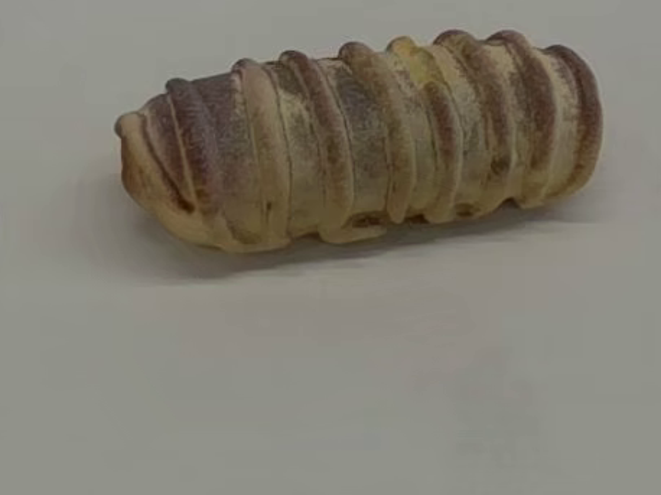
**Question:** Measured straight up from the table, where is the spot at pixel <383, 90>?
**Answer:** The spot at pixel <383, 90> is 42mm above the table.

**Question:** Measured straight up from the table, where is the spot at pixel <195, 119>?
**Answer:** Relative to the table, the height of the spot at pixel <195, 119> is 40mm.

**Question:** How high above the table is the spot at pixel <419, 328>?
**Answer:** The spot at pixel <419, 328> is 0mm above the table.

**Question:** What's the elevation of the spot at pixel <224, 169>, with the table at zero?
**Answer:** Relative to the table, the height of the spot at pixel <224, 169> is 32mm.

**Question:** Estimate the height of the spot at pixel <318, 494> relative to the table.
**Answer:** The spot at pixel <318, 494> is 0mm above the table.

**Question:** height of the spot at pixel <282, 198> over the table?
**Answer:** Measured up from the table, the spot at pixel <282, 198> is at 24mm.

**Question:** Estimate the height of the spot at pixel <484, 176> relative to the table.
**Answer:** The spot at pixel <484, 176> is 22mm above the table.

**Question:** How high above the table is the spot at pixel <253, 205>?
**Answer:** Relative to the table, the height of the spot at pixel <253, 205> is 23mm.

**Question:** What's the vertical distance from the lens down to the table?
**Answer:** The camera is 190mm above the table.

